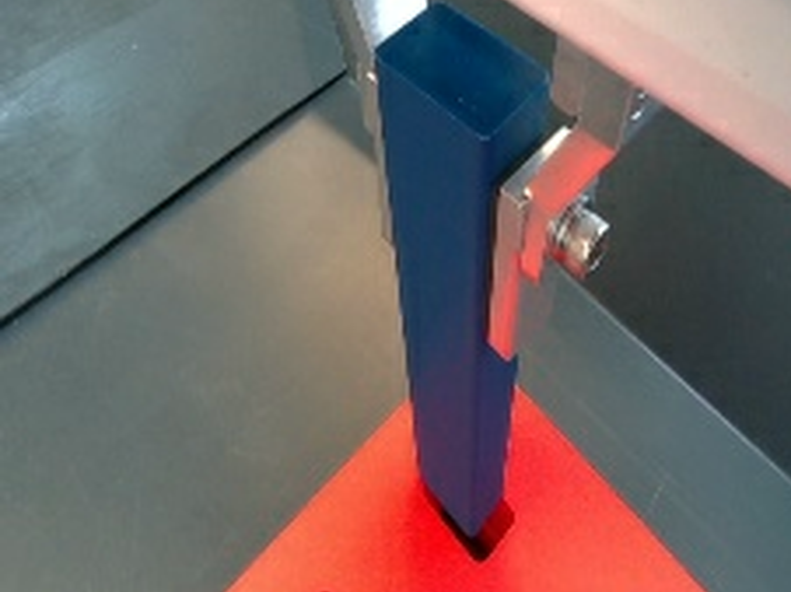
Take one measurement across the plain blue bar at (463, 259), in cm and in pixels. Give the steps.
Actual size: about 14.6 cm
Edge pixels: (463, 19), (463, 530)
Size in the image = 530 - 19 = 511 px
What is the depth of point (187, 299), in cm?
32.7
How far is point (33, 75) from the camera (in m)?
0.31
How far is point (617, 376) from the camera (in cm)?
32.4
